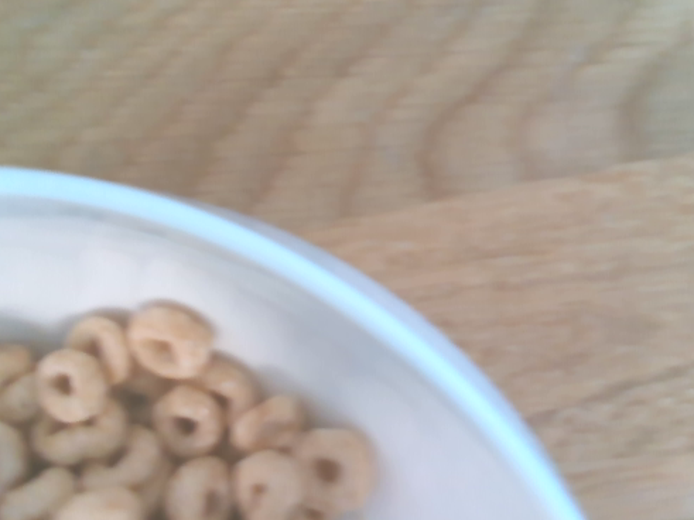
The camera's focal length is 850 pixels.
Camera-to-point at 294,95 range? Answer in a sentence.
From the viewpoint of this photo, the point at 294,95 is 15.3 cm away.
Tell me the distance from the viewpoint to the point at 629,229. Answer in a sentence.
In camera coordinates, the point at 629,229 has a depth of 15.0 cm.
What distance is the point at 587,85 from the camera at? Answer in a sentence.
In this image, the depth of the point at 587,85 is roughly 15.0 cm.
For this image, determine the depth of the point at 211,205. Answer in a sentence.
The z-distance from the camera to the point at 211,205 is 15.3 cm.
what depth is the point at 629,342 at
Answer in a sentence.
The distance between the lens and the point at 629,342 is 15.1 cm.
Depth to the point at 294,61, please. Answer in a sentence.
Judging by eye, the point at 294,61 is 15.3 cm from the camera.
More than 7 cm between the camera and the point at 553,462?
yes
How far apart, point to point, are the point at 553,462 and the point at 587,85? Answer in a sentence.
distance from the point at 553,462 to the point at 587,85 is roughly 6.6 cm
